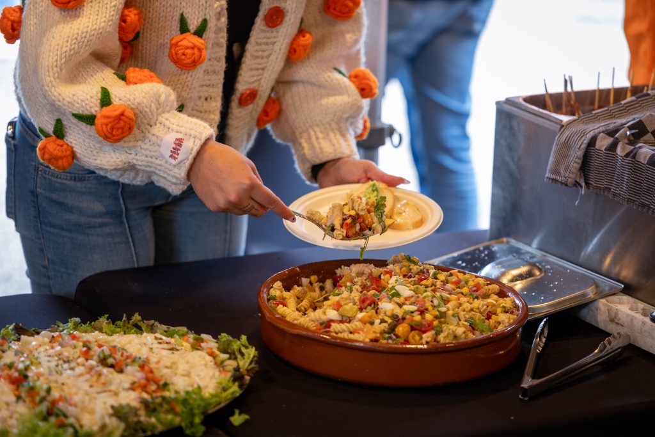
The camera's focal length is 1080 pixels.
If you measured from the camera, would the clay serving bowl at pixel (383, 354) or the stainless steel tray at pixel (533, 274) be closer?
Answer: the clay serving bowl
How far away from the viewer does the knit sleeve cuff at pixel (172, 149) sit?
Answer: 5.1ft
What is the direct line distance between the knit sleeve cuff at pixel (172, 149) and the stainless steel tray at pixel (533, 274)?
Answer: 1.9ft
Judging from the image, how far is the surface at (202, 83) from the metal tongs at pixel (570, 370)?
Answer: 2.4ft
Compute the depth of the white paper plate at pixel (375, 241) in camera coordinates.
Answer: 5.3ft
